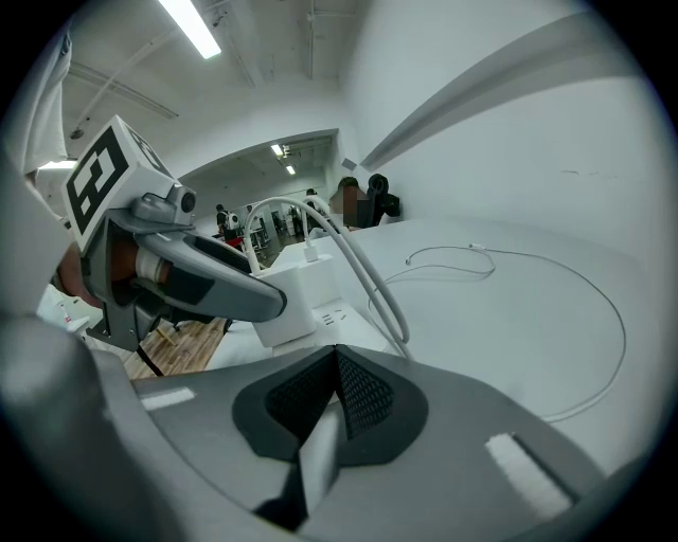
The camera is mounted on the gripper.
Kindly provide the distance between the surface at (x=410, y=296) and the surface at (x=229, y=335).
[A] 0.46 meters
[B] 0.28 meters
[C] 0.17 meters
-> [B] 0.28 meters
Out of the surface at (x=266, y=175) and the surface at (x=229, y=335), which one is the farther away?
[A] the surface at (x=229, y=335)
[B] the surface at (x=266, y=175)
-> [B] the surface at (x=266, y=175)
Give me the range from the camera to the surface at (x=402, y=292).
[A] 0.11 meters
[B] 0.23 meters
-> [B] 0.23 meters
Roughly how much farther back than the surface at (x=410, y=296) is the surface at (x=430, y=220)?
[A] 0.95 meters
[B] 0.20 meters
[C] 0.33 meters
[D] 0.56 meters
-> [D] 0.56 meters
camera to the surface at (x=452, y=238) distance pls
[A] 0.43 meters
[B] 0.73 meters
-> [A] 0.43 meters
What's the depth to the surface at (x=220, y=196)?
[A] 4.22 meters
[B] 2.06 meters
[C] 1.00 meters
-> [A] 4.22 meters
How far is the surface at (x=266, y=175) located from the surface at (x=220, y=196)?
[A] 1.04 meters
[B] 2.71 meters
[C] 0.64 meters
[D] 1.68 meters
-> [D] 1.68 meters
